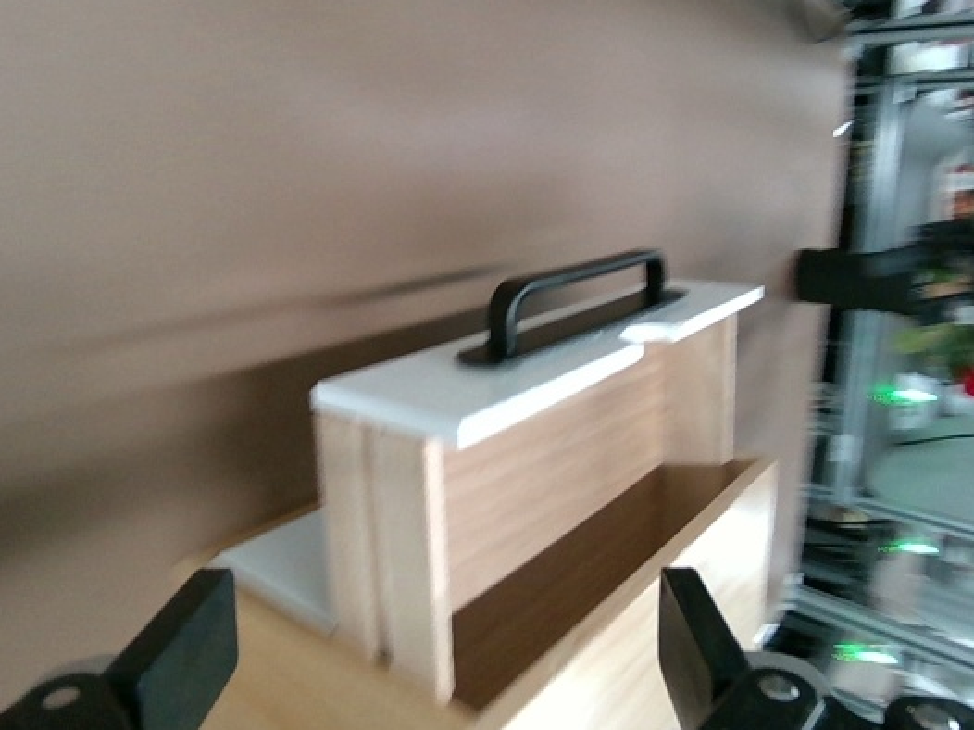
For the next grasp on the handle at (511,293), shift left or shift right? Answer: For the handle at (511,293), it's right.
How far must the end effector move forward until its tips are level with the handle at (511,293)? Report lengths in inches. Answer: 6.8in more.
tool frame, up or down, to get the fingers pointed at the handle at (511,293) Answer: Go up.
